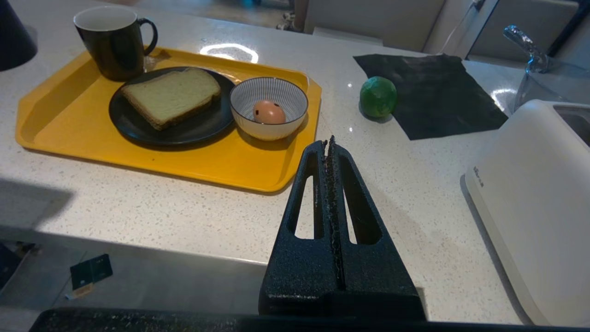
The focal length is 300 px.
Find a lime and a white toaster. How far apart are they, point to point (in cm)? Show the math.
Lime: pixel (378, 96), depth ≈ 49.8 cm
White toaster: pixel (534, 193), depth ≈ 31.3 cm
Difference in the image plane ≈ 19.0 cm
Depth difference = 49.8 - 31.3 = 18.5 cm
Distance = √(difference in the image plane² + depth difference²) = √(19.0² + 18.5²) = 26.5 cm
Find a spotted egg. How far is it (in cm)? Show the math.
Location: (269, 112)
Opposite edges: (254, 112), (284, 112)
Size in the image = 284 - 254 = 30 px
Actual size ≈ 4.5 cm
Depth = focal length · actual size / size in the image = 300 · 4.5 / 30 = 45.0 cm
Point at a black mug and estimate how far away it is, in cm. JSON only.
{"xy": [111, 42], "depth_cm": 46.5}
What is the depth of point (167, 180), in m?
0.400
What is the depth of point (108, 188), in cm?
38.3
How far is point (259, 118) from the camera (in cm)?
44.5
